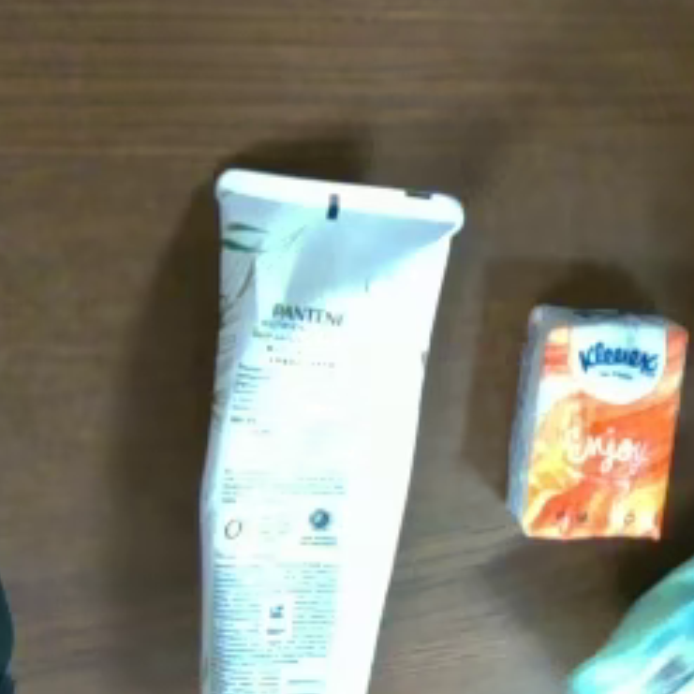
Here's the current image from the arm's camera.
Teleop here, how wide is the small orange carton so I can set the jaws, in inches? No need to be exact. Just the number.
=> 2
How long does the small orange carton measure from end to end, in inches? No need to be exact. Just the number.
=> 3
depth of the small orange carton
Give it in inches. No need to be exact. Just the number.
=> 12
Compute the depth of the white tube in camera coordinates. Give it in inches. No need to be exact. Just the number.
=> 11
